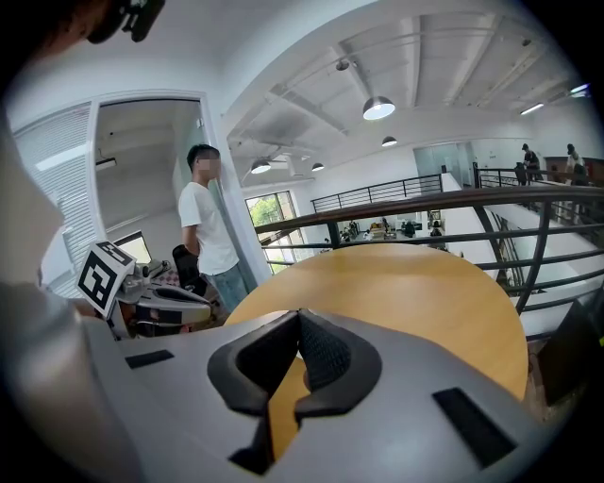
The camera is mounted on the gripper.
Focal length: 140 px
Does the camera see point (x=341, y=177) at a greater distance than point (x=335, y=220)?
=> yes
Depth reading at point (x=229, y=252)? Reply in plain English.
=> The camera sees point (x=229, y=252) at a depth of 1.00 metres.
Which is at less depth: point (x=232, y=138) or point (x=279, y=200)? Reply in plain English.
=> In the depth comparison of point (x=232, y=138) and point (x=279, y=200), the closer one is point (x=232, y=138).
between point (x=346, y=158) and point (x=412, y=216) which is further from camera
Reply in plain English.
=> Of the pair point (x=346, y=158) and point (x=412, y=216), the one farther out is point (x=346, y=158).
